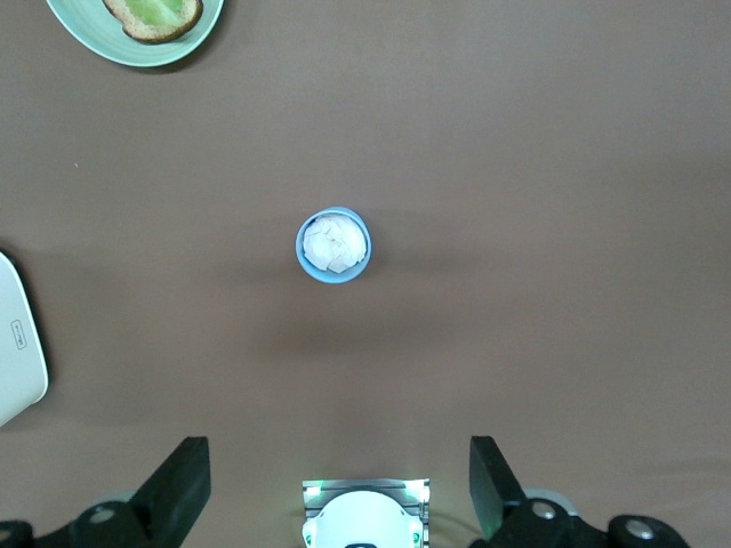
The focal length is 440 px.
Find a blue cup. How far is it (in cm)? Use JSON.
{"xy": [326, 276], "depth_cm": 48.4}
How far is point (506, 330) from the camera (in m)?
0.604
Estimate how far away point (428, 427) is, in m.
0.650
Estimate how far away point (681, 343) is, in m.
0.611
